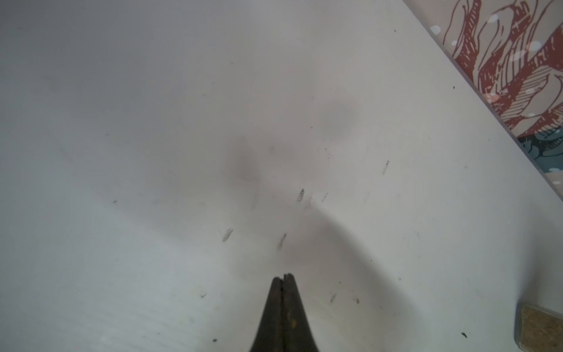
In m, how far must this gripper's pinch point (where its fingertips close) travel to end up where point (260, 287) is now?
0.056

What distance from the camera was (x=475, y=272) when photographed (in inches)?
8.61

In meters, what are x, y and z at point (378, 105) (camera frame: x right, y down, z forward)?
(0.093, -0.059, 0.186)

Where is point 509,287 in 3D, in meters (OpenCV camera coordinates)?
(0.276, 0.130, 0.237)

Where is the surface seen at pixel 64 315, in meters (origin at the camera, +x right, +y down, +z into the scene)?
(-0.118, 0.073, 0.107)

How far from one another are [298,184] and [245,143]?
0.050 metres

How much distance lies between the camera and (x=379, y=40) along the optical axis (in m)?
0.191

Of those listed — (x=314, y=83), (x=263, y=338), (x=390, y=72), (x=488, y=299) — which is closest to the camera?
(x=263, y=338)

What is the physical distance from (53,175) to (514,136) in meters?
0.515

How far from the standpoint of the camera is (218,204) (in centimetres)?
13.6

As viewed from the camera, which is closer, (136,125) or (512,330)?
(136,125)

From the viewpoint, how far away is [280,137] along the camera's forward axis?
0.153m

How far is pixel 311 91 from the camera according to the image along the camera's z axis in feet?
0.539

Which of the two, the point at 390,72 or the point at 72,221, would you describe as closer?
the point at 72,221

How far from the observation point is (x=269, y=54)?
15.4 cm

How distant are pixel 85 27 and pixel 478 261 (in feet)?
1.298

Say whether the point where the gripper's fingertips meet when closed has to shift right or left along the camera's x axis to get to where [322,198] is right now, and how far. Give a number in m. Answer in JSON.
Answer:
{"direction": "right", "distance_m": 0.035}

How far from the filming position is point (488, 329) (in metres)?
0.221

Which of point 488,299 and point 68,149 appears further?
point 488,299

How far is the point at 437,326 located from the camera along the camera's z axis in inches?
7.71

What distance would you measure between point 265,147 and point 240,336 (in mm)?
125

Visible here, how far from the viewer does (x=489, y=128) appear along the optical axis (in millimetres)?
242

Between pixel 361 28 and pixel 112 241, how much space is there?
24.9cm

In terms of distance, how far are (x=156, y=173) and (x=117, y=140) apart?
2.8 centimetres

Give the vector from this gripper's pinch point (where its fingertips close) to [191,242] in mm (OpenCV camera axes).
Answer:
(-58, -7, 34)

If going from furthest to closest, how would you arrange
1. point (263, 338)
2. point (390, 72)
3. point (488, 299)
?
point (488, 299)
point (390, 72)
point (263, 338)

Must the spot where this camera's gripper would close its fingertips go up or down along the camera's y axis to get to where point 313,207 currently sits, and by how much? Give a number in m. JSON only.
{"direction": "up", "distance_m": 0.024}
